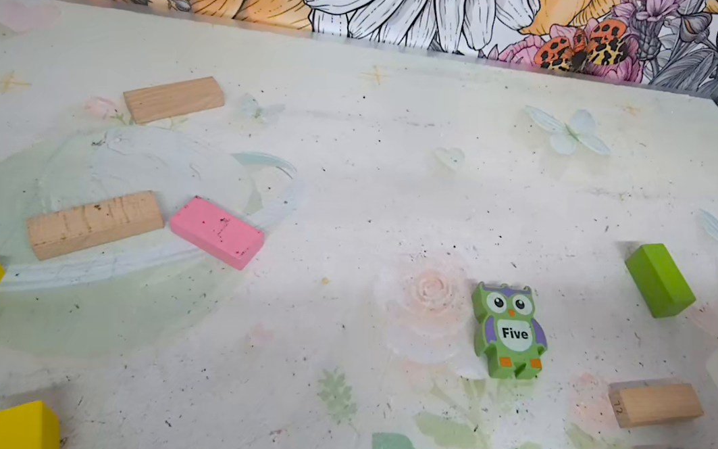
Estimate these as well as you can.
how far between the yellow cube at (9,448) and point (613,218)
about 0.504 m
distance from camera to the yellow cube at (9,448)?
about 0.255 m
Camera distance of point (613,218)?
about 0.463 m
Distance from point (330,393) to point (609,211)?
about 0.353 m
